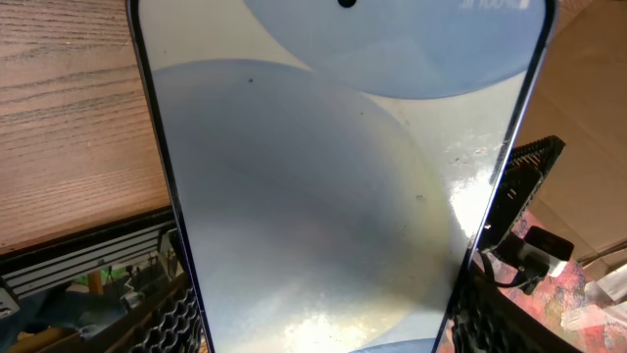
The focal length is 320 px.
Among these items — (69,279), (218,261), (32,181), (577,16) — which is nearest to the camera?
(218,261)

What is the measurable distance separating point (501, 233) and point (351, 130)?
0.923 feet

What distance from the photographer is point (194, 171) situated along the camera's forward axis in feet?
0.24

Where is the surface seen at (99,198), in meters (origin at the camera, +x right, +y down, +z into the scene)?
(-0.195, 0.019, 0.287)

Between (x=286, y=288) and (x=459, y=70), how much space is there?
6.9 cm

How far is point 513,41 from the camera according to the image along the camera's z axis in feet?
0.20

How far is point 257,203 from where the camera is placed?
7.7 cm

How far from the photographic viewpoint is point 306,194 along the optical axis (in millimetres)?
76

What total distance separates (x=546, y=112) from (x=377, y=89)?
0.88 meters

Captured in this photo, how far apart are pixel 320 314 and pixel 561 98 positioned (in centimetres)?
87.6

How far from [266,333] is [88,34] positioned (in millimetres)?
183

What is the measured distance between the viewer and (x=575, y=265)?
775 millimetres

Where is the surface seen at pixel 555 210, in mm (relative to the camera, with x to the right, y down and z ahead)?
(599, 82, 781)

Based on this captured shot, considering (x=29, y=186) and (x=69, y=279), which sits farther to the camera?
(x=69, y=279)

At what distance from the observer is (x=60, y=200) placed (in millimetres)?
261

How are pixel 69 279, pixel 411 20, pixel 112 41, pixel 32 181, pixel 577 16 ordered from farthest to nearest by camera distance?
pixel 577 16 > pixel 69 279 > pixel 32 181 > pixel 112 41 > pixel 411 20

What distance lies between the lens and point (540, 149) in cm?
33.7

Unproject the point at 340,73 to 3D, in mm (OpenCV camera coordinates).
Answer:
(5, -21, 64)

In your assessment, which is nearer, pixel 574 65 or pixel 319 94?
pixel 319 94

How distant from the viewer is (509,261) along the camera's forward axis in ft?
1.09

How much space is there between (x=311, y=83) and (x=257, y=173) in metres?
0.02

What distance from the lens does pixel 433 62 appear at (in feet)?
0.21

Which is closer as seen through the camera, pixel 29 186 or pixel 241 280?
pixel 241 280
